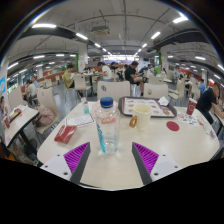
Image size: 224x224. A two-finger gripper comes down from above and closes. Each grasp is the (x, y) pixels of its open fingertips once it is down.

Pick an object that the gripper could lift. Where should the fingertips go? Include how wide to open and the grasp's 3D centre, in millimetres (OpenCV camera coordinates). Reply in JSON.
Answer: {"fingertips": [[89, 113], [122, 107]], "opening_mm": 82, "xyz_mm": [-14, -2, 209]}

